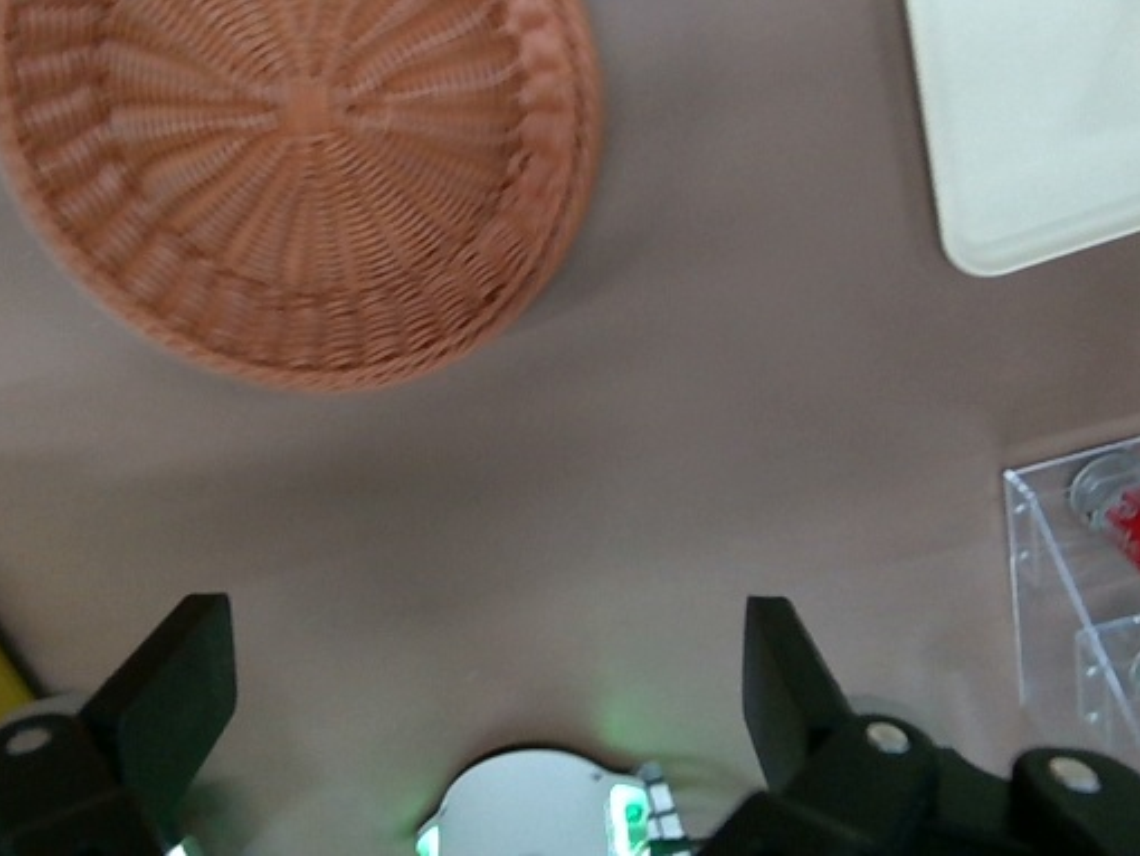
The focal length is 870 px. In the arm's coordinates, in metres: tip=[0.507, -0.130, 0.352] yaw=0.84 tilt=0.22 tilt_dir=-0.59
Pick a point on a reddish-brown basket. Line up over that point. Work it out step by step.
Reddish-brown basket: pixel (293, 74)
Where the gripper would land: (513, 200)
Gap right in the image ≈ -0.112 m
Gap up in the image ≈ 0.065 m
Image right, in the arm's axes = (cos(yaw), sin(yaw)) = (cos(0.84), sin(0.84)) = (0.667, 0.745)
Image up, in the arm's axes = (-sin(yaw), cos(yaw)) = (-0.745, 0.667)
Move = gap right × image right + gap up × image up = -0.112 × (0.667, 0.745) + 0.065 × (-0.745, 0.667) = (-0.123, -0.040) m
Goal = tip + move = (0.507, -0.130) + (-0.123, -0.040) = (0.384, -0.170) m
Distance to move = √((-0.123)² + (-0.040)²) = 0.129 m
Lined up before moving (within 0.02 m)? 0.129 ≥ 0.02, so no
